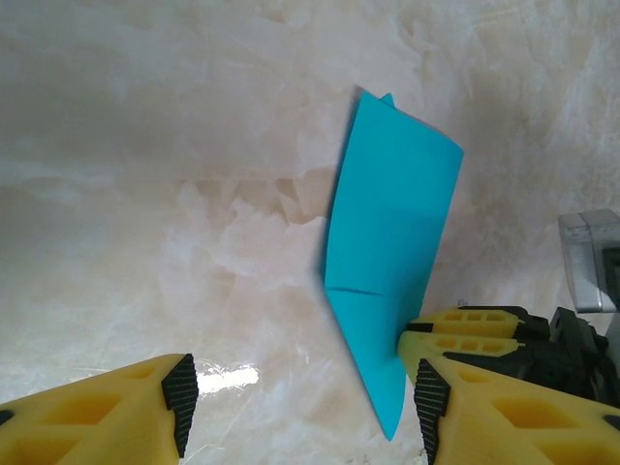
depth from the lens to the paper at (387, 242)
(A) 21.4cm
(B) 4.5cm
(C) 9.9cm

(A)

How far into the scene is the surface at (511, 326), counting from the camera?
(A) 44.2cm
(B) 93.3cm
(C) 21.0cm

(C)

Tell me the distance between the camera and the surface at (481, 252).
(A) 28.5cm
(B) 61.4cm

(A)

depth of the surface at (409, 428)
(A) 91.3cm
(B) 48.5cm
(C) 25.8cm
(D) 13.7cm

(C)

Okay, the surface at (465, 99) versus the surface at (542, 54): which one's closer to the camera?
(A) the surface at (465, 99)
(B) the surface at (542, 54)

(A)

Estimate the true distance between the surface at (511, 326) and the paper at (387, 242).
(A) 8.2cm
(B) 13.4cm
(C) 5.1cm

(A)

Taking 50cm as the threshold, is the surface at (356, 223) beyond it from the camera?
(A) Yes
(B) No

(B)

